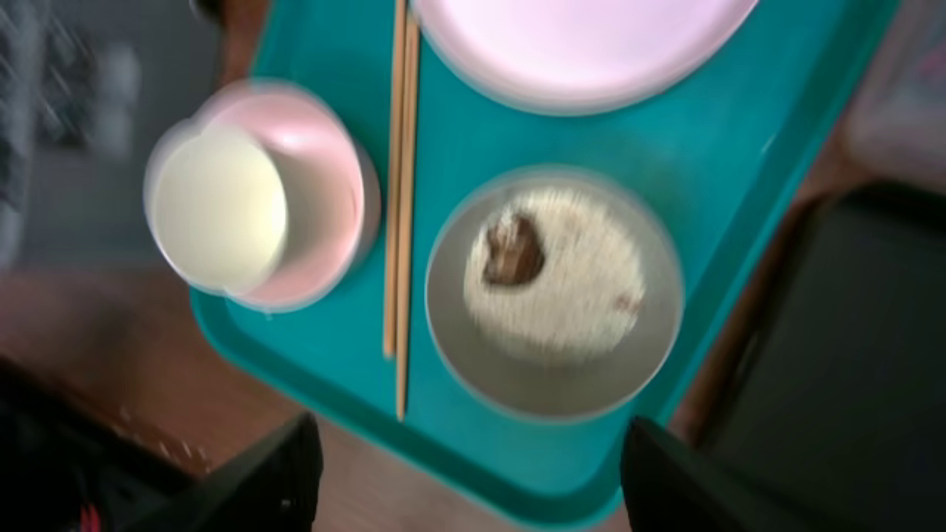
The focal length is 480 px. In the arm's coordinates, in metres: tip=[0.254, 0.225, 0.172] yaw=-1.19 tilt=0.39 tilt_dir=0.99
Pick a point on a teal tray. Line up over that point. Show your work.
Teal tray: at (711, 148)
Going straight down, the gripper lands at: (542, 295)
Error right in the picture: about 0.082 m
Error up in the picture: about 0.077 m
Picture right, in the arm's axes = (cos(yaw), sin(yaw)) = (cos(-1.19), sin(-1.19)) = (0.372, -0.928)
Picture up, in the arm's axes = (-sin(yaw), cos(yaw)) = (0.928, 0.372)
Move = error right * picture right + error up * picture up = 0.082 * (0.372, -0.928) + 0.077 * (0.928, 0.372) = (0.102, -0.047) m
New position = tip + move = (0.254, 0.225) + (0.102, -0.047) = (0.356, 0.178) m
Length of the move = sqrt(0.102^2 + (-0.047)^2) = 0.112 m
Lined up to begin with (within 0.02 m)? 0.112 >= 0.02, so no
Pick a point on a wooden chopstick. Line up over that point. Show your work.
Wooden chopstick: at (411, 36)
Going straight down, the gripper lands at: (542, 295)
Error right in the picture: about -0.077 m
Error up in the picture: about 0.143 m
Picture right, in the arm's axes = (cos(yaw), sin(yaw)) = (cos(-1.19), sin(-1.19)) = (0.372, -0.928)
Picture up, in the arm's axes = (-sin(yaw), cos(yaw)) = (0.928, 0.372)
Move = error right * picture right + error up * picture up = -0.077 * (0.372, -0.928) + 0.143 * (0.928, 0.372) = (0.104, 0.125) m
New position = tip + move = (0.254, 0.225) + (0.104, 0.125) = (0.358, 0.350) m
Length of the move = sqrt(0.104^2 + 0.125^2) = 0.163 m
Lined up to begin with (within 0.02 m)? 0.163 >= 0.02, so no
